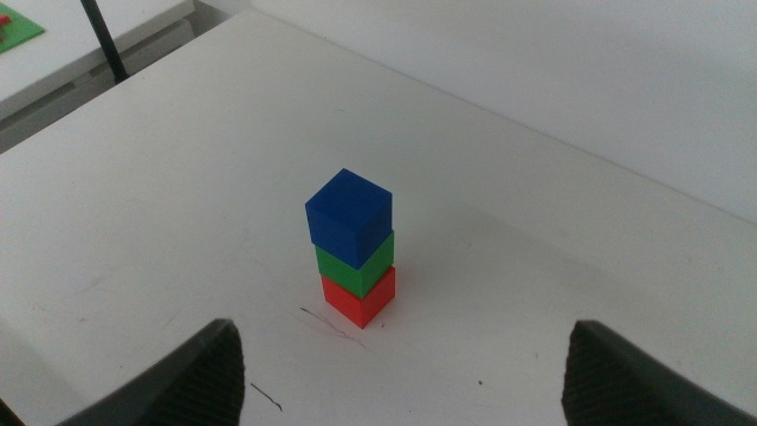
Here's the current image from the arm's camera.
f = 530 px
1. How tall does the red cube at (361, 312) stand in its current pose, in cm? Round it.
Around 5 cm
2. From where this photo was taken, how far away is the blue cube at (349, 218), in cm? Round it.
Around 41 cm
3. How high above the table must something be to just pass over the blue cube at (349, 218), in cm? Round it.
Around 15 cm
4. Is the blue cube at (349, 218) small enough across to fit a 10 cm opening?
Yes
